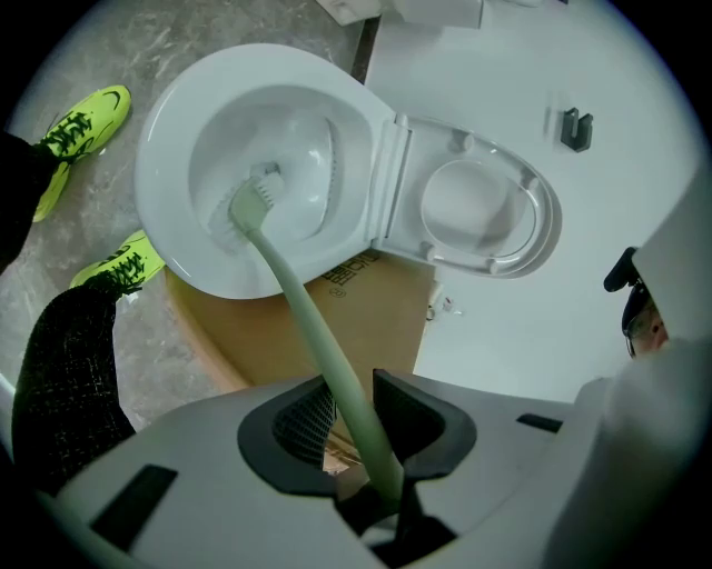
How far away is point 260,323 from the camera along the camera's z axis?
0.891ft

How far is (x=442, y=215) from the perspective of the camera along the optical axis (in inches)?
18.39

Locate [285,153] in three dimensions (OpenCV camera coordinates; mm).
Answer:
(-193, -359, 364)

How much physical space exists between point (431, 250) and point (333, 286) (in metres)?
0.31

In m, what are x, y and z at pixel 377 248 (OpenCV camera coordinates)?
(0.067, -0.122, 0.528)

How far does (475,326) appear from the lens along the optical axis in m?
0.76

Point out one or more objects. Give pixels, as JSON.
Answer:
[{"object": "toilet bowl", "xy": [162, 167]}, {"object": "yellow-green shoes", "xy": [82, 122]}]

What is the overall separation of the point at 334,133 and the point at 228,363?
0.53m

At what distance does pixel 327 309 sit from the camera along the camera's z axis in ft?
1.06

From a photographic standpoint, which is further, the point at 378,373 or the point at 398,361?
the point at 398,361

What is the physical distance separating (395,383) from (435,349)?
1.00 m

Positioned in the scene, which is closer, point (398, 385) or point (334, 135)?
point (398, 385)

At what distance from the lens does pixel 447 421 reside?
49mm

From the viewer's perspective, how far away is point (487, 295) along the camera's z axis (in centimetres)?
67.6

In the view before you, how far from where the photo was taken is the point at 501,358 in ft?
2.51

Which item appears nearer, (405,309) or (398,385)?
(398,385)

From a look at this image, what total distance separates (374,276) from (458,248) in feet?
1.01

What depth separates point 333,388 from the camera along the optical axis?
92 mm
